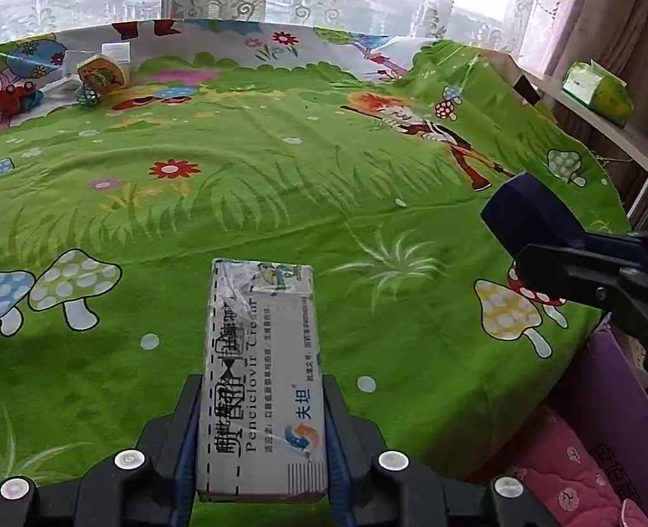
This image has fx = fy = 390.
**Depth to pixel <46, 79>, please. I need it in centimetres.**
Roughly 39.1cm.

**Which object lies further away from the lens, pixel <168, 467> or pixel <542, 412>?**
The more distant is pixel <542, 412>.

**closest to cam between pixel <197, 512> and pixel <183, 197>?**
That's pixel <197, 512>.

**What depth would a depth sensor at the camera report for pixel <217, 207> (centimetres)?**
Maybe 27.2cm.

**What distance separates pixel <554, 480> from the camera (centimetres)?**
Close to 22.2cm.

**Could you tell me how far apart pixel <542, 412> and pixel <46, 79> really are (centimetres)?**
Roughly 67.0cm in a straight line.

